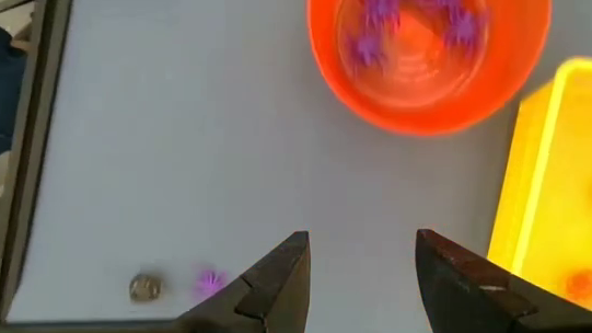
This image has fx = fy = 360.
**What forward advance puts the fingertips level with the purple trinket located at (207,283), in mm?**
111 millimeters

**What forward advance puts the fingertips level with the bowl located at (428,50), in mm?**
135 millimeters

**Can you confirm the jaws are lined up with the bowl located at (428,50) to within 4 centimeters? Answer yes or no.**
No

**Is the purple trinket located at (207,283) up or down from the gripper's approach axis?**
Down

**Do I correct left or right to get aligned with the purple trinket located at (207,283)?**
Left

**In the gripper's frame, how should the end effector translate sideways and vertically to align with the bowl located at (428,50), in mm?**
51 millimeters to the right and 61 millimeters up

